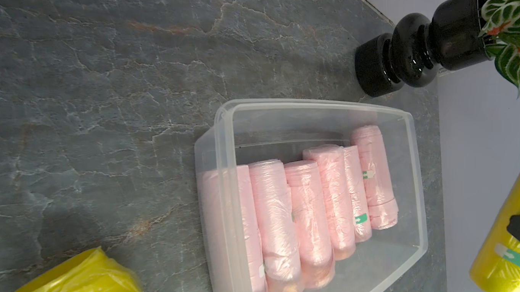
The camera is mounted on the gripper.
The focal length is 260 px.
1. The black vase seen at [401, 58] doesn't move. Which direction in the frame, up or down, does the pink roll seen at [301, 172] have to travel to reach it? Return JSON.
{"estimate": "up"}
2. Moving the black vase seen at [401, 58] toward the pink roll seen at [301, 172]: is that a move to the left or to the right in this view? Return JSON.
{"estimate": "left"}
